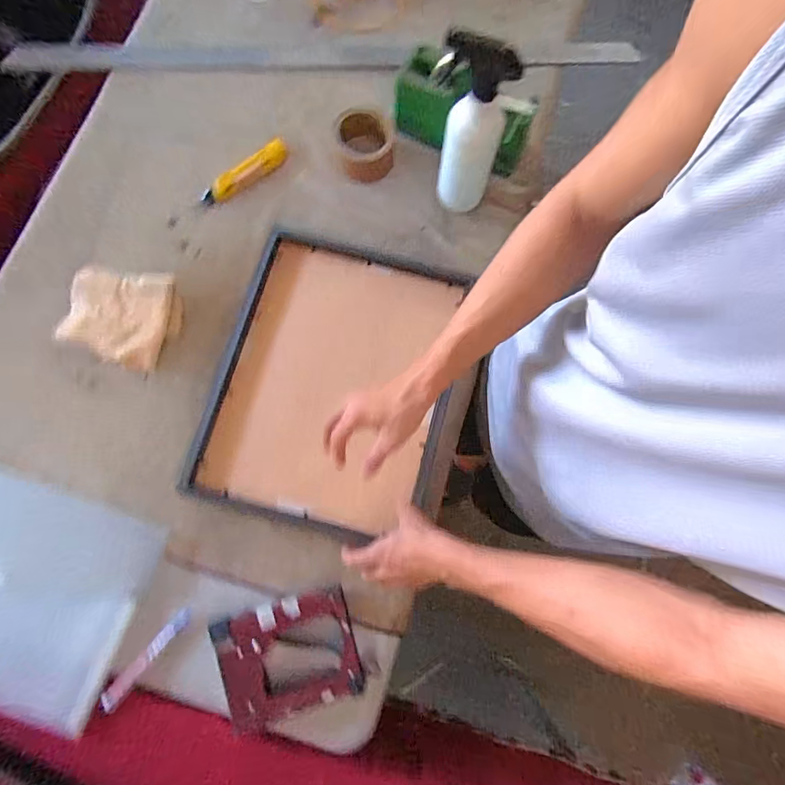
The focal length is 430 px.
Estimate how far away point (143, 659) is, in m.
0.517
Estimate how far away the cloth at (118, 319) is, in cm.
60.0
